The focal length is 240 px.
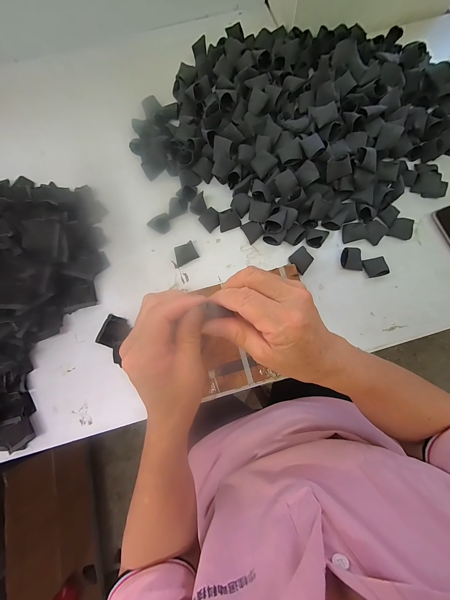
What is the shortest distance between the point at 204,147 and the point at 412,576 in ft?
1.948

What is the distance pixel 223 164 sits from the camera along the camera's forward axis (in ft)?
1.432

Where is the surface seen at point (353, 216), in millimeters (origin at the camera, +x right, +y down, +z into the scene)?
(241, -156, 444)

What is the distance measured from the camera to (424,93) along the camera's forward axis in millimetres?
488

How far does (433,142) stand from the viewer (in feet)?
1.511

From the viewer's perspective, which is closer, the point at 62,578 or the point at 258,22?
the point at 258,22

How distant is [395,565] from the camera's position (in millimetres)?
168

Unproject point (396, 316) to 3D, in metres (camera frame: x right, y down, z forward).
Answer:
(0.303, 0.029, 0.418)

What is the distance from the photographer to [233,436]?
0.387 metres

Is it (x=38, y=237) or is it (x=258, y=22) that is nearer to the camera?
(x=38, y=237)

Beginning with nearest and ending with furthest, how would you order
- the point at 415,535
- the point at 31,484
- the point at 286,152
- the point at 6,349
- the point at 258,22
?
the point at 415,535 → the point at 6,349 → the point at 286,152 → the point at 258,22 → the point at 31,484

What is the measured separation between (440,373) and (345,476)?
1.236 metres

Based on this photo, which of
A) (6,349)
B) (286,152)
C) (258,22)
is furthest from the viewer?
(258,22)

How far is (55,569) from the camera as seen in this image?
0.701 meters

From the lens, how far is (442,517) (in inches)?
7.01

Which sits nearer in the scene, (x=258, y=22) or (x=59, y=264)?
(x=59, y=264)

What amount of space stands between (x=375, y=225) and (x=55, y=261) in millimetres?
565

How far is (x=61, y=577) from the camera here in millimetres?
712

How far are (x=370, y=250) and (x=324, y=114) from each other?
0.833 ft

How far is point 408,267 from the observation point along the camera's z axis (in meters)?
0.431

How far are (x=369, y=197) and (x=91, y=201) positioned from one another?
1.774ft

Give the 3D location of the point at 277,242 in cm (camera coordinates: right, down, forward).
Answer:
(9.7, -10.6, 44.0)

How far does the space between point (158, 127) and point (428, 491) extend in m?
0.685
